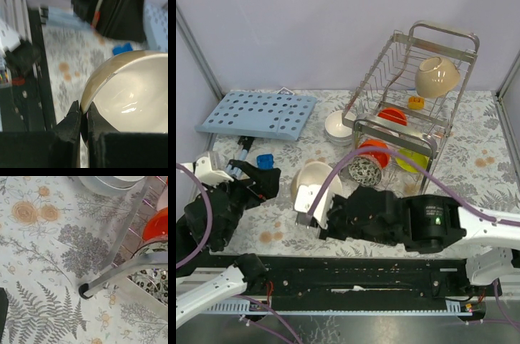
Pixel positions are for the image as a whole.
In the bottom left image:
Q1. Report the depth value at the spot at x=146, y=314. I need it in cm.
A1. I'd estimate 55.2 cm.

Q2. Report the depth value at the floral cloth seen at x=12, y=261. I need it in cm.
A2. I'd estimate 47.6 cm.

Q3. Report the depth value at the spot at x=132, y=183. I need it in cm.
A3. I'd estimate 52.7 cm.

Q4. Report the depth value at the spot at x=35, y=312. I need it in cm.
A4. I'd estimate 46.6 cm.

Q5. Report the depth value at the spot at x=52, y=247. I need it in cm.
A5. I'd estimate 51.5 cm.

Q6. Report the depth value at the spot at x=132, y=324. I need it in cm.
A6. I'd estimate 53.3 cm.

